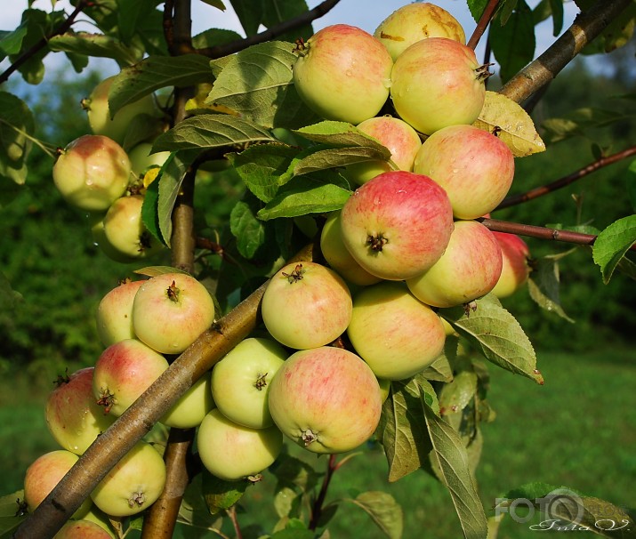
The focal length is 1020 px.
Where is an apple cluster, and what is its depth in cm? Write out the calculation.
Pixel: (111, 176)
Edges: (104, 80), (120, 261)
Apparent span = sqrt((120 - 104)^2 + (261 - 80)^2) = 182 px
Real span: about 12.5 cm
Distance = focal length * real span / apparent span = 1020 * 12.5 / 182 = 70.1 cm
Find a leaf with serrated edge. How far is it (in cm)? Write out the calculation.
Pixel: (495, 335)
Edges: (459, 306), (543, 377)
Apparent span = sqrt((543 - 459)^2 + (377 - 306)^2) = 110 px
Real span: about 6.2 cm
Distance = focal length * real span / apparent span = 1020 * 6.2 / 110 = 57.5 cm
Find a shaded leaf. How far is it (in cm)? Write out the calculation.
Pixel: (510, 124)
Edges: (485, 101), (538, 152)
Apparent span = sqrt((538 - 485)^2 + (152 - 101)^2) = 74 px
Real span: about 4.3 cm
Distance = focal length * real span / apparent span = 1020 * 4.3 / 74 = 59.3 cm
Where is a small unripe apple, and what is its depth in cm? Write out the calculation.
Pixel: (326, 399)
Edges: (272, 380), (379, 420)
Apparent span = sqrt((379 - 272)^2 + (420 - 380)^2) = 114 px
Real span: about 6.0 cm
Distance = focal length * real span / apparent span = 1020 * 6.0 / 114 = 53.7 cm
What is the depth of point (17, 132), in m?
0.811
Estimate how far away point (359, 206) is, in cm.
51.7
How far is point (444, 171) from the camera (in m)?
0.539
